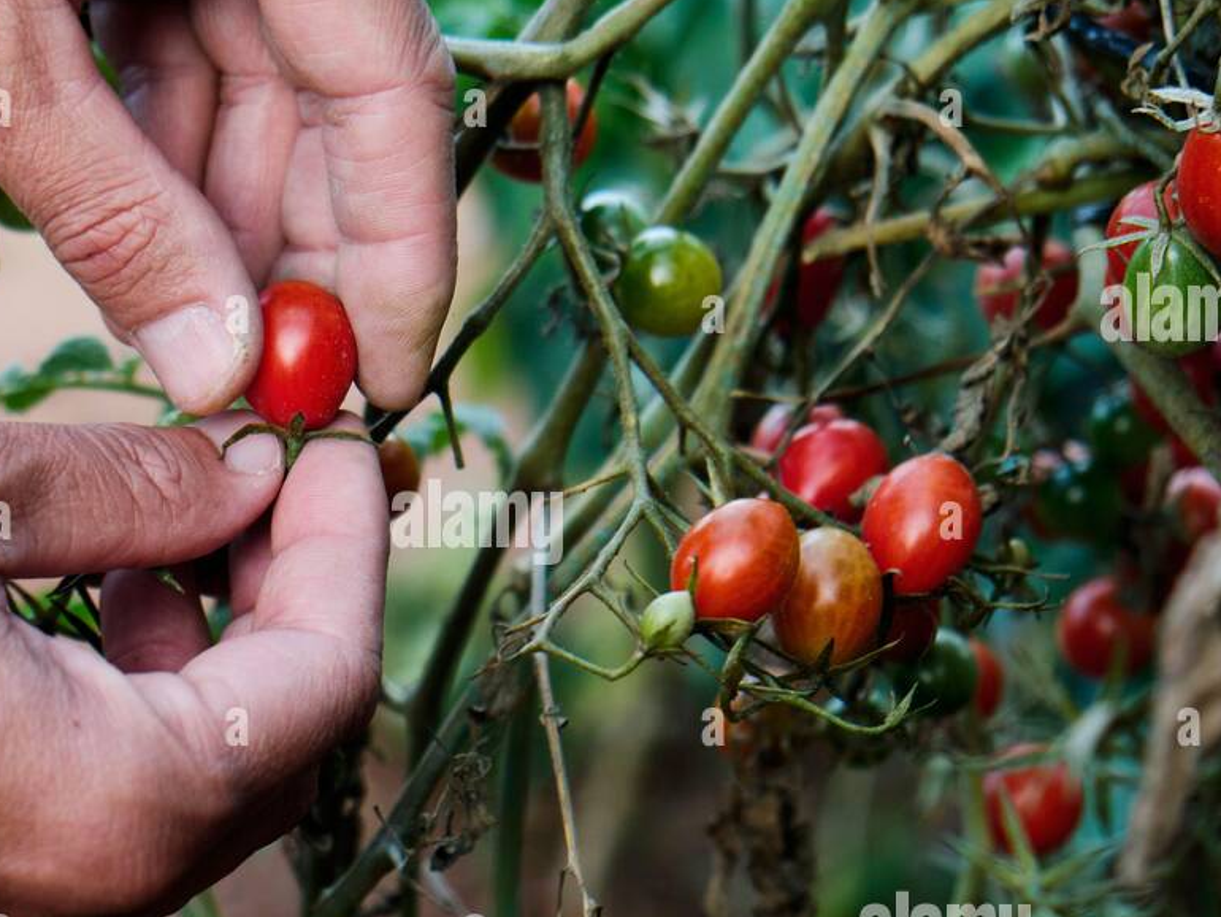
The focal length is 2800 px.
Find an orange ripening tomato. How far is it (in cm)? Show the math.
Position in the image: (738, 560)
Edge pixels: (692, 602), (788, 513)
Size in the image = sqrt((788 - 692)^2 + (602 - 513)^2) = 131 px
True size: about 2.3 cm
Depth = focal length * true size / size in the image = 2800 * 2.3 / 131 = 49.2 cm
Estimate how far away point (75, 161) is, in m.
0.519
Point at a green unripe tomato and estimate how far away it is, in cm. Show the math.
Position in the image: (1164, 295)
Edge pixels: (1155, 352), (1177, 230)
Size in the image = sqrt((1177 - 1155)^2 + (352 - 230)^2) = 124 px
True size: about 2.2 cm
Depth = focal length * true size / size in the image = 2800 * 2.2 / 124 = 49.7 cm
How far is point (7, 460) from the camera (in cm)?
49.4
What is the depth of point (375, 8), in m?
0.521
